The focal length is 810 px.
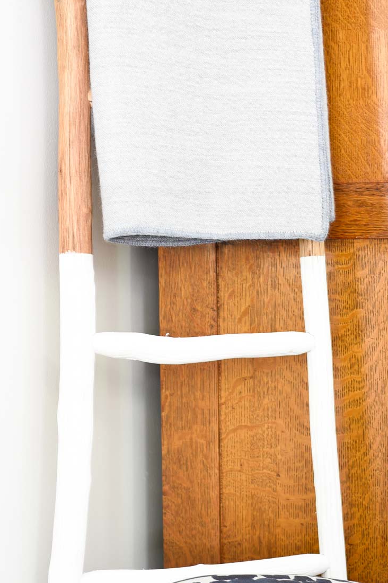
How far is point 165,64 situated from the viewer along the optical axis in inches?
41.9

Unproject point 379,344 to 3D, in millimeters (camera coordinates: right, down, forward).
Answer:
(269, 77, 1174)

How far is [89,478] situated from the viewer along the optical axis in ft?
3.32

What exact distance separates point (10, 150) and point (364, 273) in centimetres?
52

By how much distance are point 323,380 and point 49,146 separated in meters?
0.49

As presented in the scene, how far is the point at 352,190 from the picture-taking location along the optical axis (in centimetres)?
119

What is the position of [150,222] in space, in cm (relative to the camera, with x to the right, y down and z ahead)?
(-5, -9, 103)

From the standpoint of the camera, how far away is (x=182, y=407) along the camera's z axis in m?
1.19

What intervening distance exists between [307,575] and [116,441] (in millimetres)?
354

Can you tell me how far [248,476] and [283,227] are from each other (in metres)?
0.37

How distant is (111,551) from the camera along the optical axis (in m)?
1.19

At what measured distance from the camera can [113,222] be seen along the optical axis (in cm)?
103

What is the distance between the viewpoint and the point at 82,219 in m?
1.03

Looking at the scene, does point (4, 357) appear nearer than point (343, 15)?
Yes

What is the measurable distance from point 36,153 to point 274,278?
1.24 feet

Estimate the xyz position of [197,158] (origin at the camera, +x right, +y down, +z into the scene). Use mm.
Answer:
(5, -174, 1086)

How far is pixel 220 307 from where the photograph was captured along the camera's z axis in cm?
120

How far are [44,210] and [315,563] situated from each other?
1.97 ft

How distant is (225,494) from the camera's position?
1184 mm
